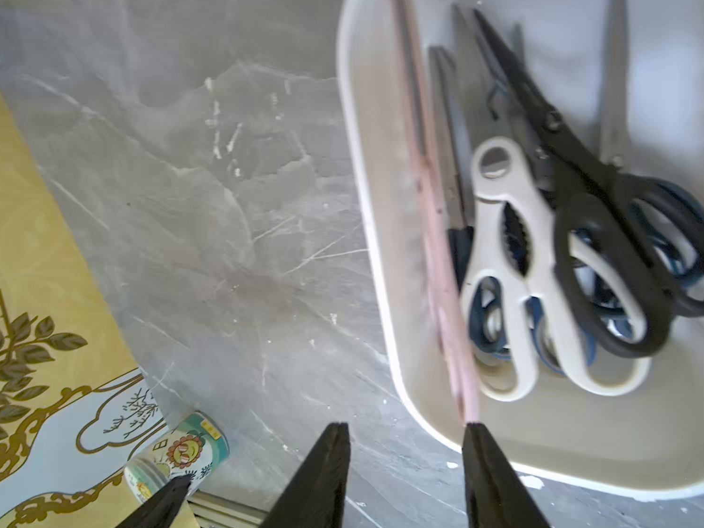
### Let me know the depth of the point at (155,146). Use m. Use a full sentence.
From where the picture was taken, the point at (155,146) is about 0.346 meters away.

### How far away does the point at (66,436) sit from the point where this was shot, in m? Use a full sentence.
The point at (66,436) has a depth from the camera of 0.520 meters.

### Depth estimate for the point at (126,188), please. Use m. Use a full sentence.
Along the camera's viewing axis, the point at (126,188) is 0.397 meters out.

### quick q: the point at (233,36) under 0.4 meters from the cam? Write 1 for yes and 0 for no.
1

### The point at (409,439) or the point at (240,286), farther from camera? Use a full sentence.
Looking at the point at (409,439) and the point at (240,286), the one further back is the point at (240,286).

### Depth reading at the point at (530,505), in m? Use a full sentence.
As far as I can tell, the point at (530,505) is 0.060 meters from the camera.

